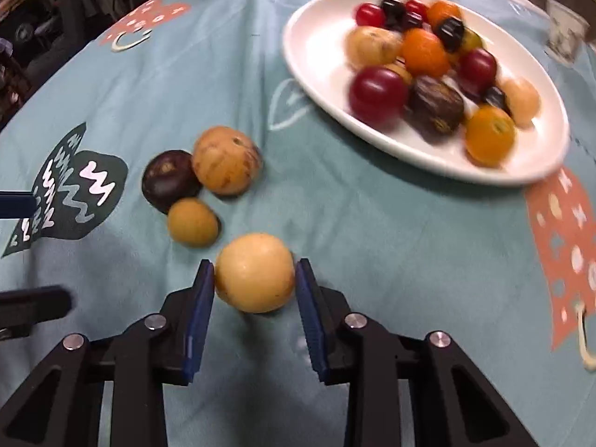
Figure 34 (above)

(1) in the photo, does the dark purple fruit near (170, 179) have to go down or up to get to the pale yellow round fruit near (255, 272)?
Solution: down
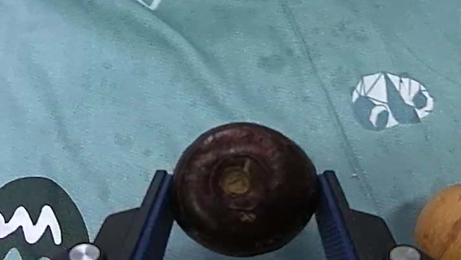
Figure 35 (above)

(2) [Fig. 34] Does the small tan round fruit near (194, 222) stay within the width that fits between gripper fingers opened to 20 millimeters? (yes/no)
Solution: No
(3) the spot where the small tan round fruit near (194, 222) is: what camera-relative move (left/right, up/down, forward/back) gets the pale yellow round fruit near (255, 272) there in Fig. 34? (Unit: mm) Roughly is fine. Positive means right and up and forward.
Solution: [-33, 18, 32]
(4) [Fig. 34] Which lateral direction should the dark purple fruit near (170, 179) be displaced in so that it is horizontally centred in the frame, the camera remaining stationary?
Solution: right
